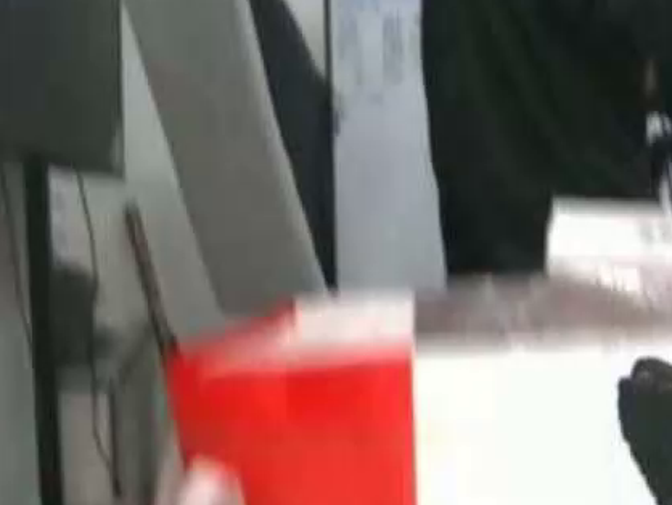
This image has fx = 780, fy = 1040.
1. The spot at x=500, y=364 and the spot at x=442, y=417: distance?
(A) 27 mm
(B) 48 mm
A
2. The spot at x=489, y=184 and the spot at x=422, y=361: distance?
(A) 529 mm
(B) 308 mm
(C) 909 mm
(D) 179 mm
C
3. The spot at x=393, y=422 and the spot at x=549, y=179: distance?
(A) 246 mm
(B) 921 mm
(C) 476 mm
B
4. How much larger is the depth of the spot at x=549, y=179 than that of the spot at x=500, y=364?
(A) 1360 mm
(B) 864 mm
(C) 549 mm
B
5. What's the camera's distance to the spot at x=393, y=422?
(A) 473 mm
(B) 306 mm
B
